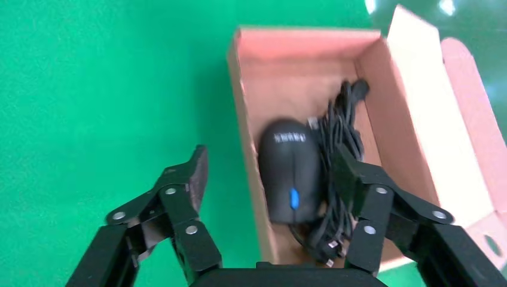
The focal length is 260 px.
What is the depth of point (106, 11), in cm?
28.0
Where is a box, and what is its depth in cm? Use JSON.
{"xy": [427, 125], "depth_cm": 35.4}
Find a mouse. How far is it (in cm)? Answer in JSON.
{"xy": [289, 152], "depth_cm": 25.5}
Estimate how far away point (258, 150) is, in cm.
27.0
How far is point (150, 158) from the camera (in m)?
0.253
